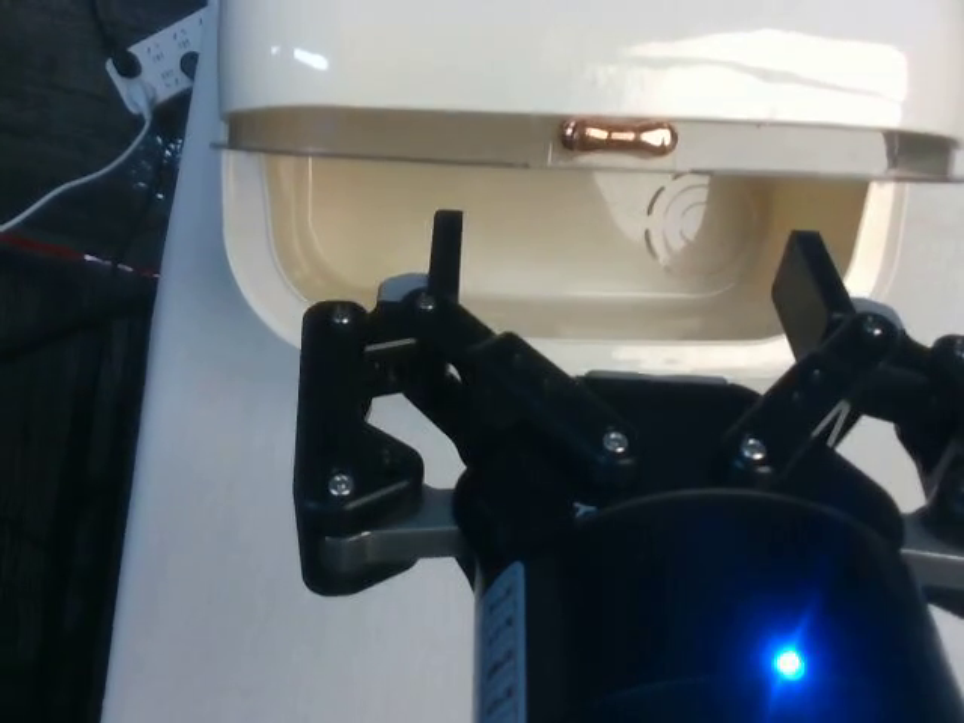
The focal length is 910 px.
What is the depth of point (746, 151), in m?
0.349
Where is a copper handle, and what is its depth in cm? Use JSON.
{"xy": [618, 139], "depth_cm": 34.4}
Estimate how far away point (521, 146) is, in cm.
34.4
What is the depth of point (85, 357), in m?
1.310
